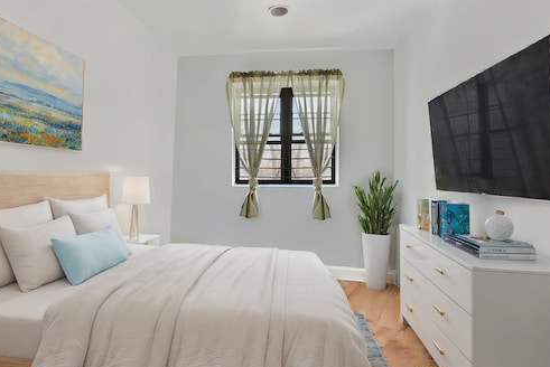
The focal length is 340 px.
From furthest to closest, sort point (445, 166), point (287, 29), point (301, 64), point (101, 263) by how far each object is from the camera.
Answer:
point (301, 64)
point (287, 29)
point (445, 166)
point (101, 263)

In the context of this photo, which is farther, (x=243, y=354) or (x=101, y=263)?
(x=101, y=263)

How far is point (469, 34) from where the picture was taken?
2.43 meters

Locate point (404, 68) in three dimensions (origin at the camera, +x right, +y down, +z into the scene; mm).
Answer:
(1439, -1282, 3745)

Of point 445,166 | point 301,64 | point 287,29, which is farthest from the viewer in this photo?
point 301,64

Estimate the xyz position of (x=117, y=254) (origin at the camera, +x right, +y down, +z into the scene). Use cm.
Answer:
(-103, 46, 218)

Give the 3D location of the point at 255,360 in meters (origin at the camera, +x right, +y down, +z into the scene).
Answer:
(-0.08, 0.74, 1.44)

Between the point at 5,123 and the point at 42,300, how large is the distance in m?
1.10

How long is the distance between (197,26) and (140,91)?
92cm

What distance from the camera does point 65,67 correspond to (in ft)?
7.83

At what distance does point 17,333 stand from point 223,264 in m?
1.10

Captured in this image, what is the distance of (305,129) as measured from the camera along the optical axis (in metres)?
4.13

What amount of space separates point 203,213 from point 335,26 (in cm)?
271

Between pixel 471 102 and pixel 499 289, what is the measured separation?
46.4 inches

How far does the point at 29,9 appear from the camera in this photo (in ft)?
6.79

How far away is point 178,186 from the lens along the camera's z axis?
173 inches

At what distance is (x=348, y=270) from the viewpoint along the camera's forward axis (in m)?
4.16

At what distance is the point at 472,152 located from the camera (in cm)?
223

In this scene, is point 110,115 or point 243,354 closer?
point 243,354

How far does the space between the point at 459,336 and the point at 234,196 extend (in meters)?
2.98

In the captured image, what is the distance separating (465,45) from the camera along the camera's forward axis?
98.0 inches

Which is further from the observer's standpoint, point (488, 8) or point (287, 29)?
point (287, 29)

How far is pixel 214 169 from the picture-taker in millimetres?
4337
